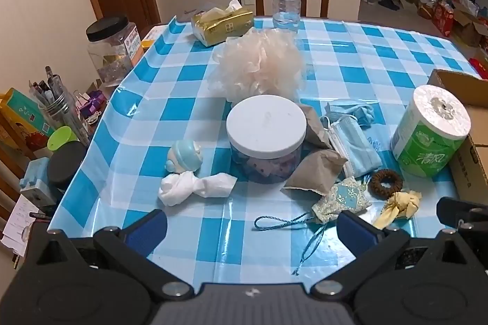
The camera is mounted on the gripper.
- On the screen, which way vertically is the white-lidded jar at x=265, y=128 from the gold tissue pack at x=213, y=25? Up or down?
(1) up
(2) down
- 2
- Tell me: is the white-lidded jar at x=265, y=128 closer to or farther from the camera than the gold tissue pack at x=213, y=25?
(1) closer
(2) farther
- 1
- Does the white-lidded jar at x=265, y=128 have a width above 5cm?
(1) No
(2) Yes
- 2
